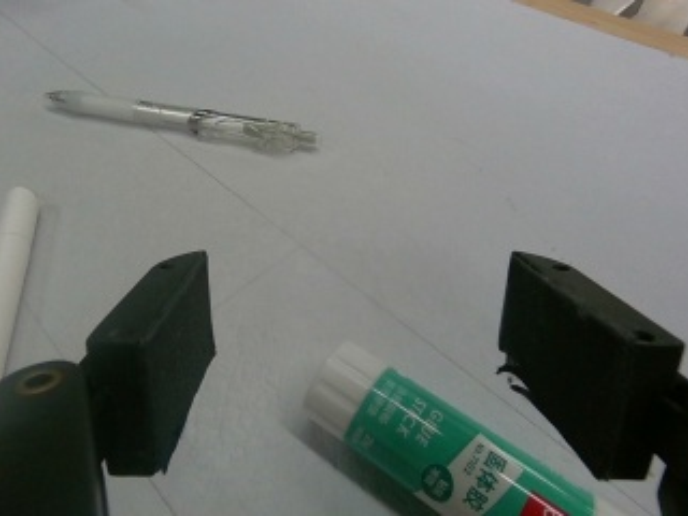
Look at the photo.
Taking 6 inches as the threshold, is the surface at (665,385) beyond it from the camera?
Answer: Nope.
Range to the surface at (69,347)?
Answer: 15.1 centimetres.
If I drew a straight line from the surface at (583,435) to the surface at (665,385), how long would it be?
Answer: 1.5 centimetres.
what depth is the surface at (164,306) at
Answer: 7.3 centimetres.
